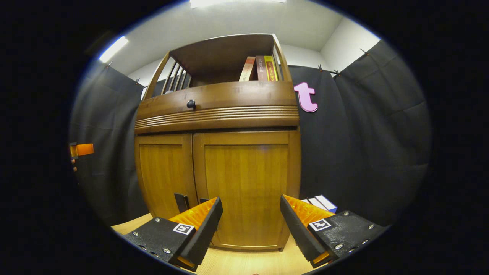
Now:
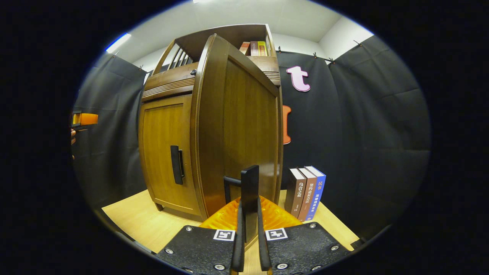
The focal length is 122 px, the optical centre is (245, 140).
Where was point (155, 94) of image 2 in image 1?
[149, 127]
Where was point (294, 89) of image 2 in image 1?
[302, 110]
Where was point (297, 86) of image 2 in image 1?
[305, 106]
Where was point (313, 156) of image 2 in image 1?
[320, 182]
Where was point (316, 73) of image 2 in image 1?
[323, 89]
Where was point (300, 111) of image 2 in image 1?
[308, 135]
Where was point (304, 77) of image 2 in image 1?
[311, 95]
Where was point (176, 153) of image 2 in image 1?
[182, 201]
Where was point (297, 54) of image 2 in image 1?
[302, 67]
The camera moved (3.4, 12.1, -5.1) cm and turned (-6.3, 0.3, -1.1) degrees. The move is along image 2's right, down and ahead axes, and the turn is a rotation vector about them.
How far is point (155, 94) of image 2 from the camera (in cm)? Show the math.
Match in image 1: (149, 127)
Lens distortion: too large to triangulate
Depth ≈ 35.9 cm
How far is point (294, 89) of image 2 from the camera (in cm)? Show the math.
Match in image 1: (302, 110)
Lens distortion: too large to triangulate
Depth ≈ 83.3 cm
